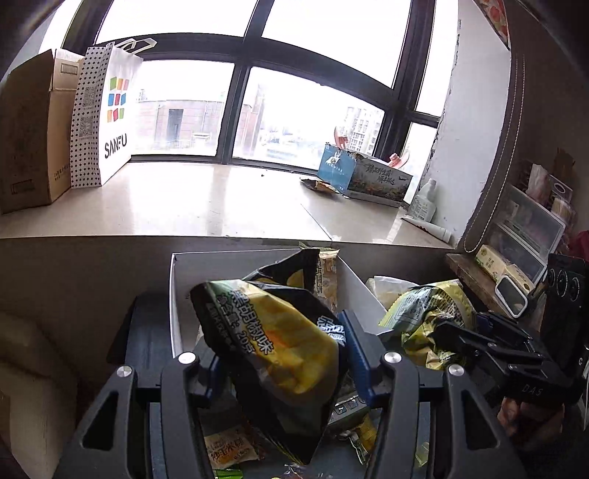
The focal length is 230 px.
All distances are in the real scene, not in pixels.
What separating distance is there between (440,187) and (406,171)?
237mm

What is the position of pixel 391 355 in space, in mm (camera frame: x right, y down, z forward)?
(39, 39, 75)

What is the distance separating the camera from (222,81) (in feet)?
2.037

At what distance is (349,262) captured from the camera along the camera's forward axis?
489 mm

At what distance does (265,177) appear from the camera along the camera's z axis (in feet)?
2.395

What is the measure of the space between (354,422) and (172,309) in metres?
0.280

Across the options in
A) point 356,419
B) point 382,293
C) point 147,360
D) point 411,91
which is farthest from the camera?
point 411,91

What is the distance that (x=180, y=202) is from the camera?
435 millimetres

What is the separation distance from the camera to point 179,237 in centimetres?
33.3

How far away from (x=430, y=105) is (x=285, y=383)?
116.9 cm

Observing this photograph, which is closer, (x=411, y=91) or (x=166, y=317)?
(x=166, y=317)

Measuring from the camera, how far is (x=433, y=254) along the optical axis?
60.4 cm

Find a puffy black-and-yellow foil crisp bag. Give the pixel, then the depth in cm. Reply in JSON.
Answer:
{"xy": [272, 331], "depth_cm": 7.8}

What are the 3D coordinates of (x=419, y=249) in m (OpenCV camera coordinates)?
(0.361, -0.017, 0.560)

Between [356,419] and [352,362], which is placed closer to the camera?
[352,362]

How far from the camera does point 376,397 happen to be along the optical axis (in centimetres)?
6.1

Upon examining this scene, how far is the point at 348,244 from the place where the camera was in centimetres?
45.9

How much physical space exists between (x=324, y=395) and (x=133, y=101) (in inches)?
36.94
